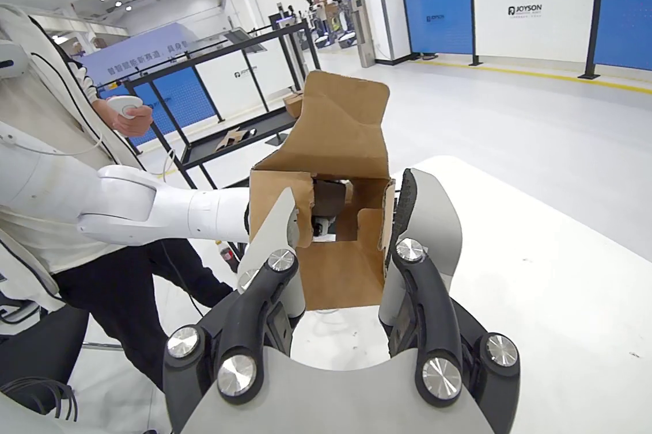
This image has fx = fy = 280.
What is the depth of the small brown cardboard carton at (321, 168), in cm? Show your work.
Real size ≈ 13.5 cm
Edges: (321, 71), (321, 308)
Size in the image = 308 - 71 = 237 px
Depth = focal length × real size / size in the image = 280 × 13.5 / 237 = 15.9 cm
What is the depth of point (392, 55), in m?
4.231
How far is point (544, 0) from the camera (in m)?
2.421
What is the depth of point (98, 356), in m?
1.278
